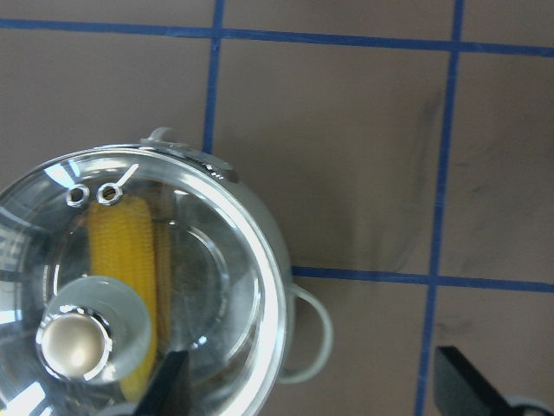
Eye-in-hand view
From the end effector fingertips to the corn seen at (119, 227) it is 21 cm.
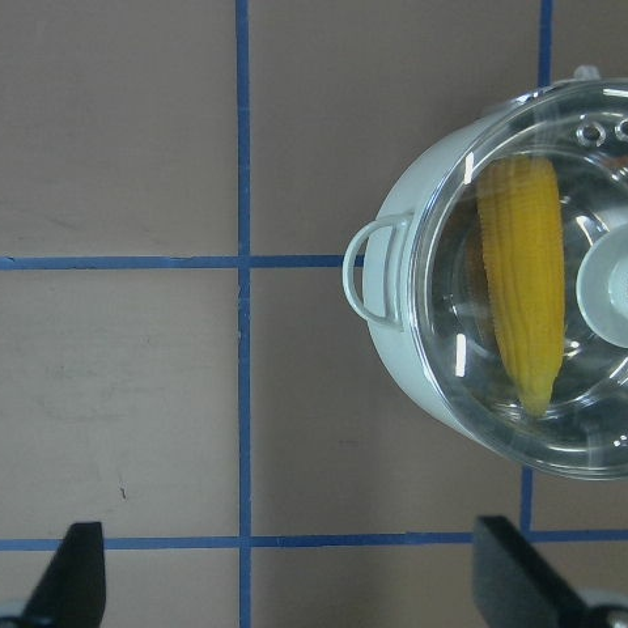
From the end effector fingertips to the pot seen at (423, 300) it is 23 cm.
